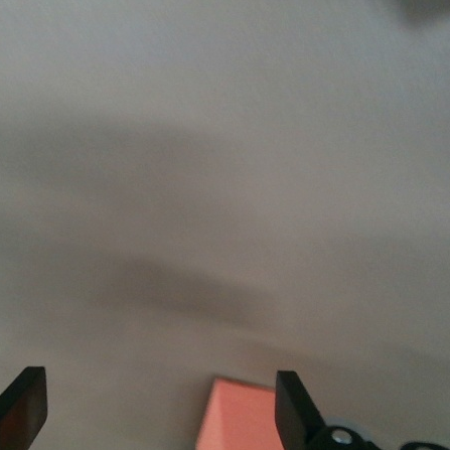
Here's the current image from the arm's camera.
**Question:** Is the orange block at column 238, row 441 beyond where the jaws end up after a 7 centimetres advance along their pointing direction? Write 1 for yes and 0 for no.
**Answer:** 0

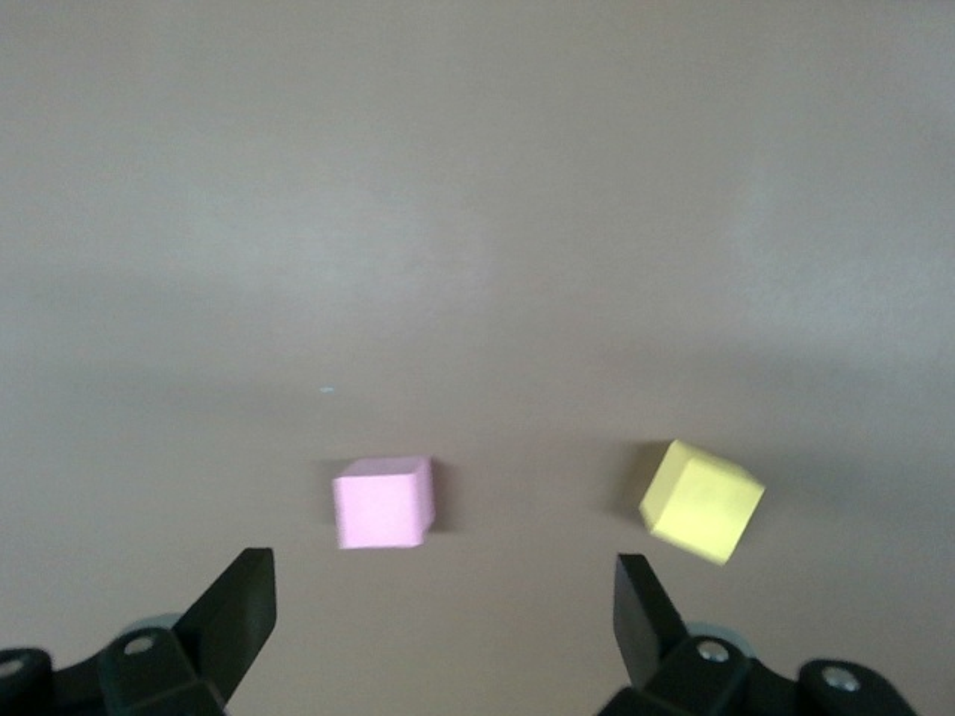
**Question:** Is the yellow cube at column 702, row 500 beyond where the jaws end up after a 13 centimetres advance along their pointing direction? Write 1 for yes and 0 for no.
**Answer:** 1

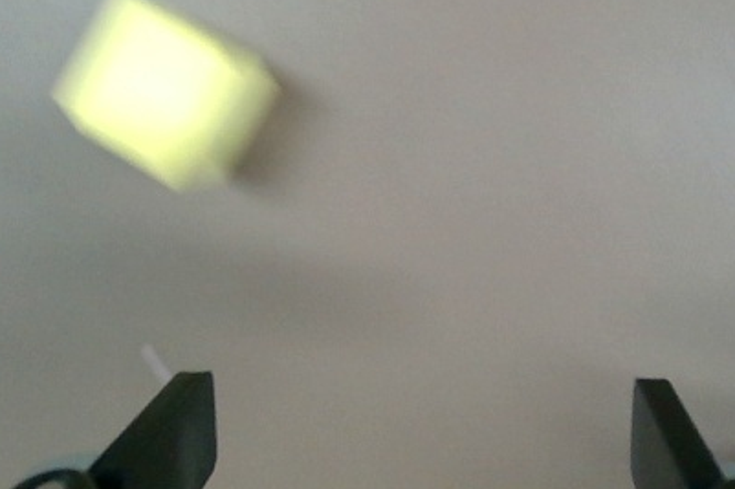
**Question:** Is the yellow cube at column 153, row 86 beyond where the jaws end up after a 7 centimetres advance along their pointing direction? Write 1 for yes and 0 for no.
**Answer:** 1

